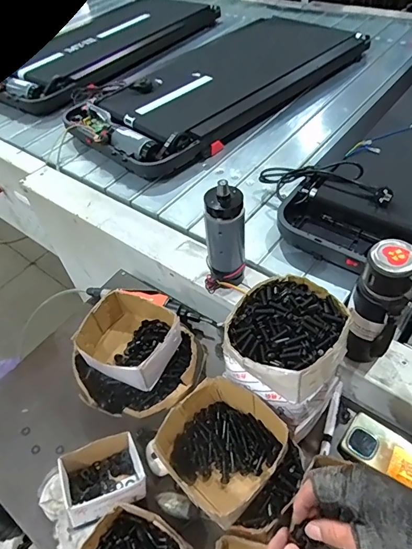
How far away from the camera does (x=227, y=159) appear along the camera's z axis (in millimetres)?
1086

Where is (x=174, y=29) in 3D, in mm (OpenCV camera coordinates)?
(-130, -1024, 1633)

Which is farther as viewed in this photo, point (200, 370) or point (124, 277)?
point (124, 277)

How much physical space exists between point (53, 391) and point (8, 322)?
3.369ft

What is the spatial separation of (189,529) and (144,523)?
6.8 cm

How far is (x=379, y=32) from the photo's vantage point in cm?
152.1

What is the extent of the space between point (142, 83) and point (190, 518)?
1.15 meters

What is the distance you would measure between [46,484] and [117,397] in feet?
0.58

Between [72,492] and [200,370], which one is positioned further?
[200,370]

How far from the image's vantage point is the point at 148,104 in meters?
1.19

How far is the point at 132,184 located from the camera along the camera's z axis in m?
1.06

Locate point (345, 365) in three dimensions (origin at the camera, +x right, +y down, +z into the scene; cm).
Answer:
(24.1, 15.6, 67.5)

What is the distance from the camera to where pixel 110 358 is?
0.72 meters

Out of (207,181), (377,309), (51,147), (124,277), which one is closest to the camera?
(377,309)

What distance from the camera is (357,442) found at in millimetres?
642

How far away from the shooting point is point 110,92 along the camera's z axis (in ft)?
4.07

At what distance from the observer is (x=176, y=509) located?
0.60m

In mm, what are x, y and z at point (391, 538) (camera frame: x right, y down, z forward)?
(159, 226, 336)

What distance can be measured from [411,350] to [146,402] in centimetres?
47.4

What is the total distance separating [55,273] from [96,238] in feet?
2.97

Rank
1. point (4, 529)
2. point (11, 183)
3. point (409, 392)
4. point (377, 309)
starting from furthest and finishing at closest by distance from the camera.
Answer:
point (11, 183), point (4, 529), point (409, 392), point (377, 309)

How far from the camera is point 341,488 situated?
1.189 feet

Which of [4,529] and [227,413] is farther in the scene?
[4,529]
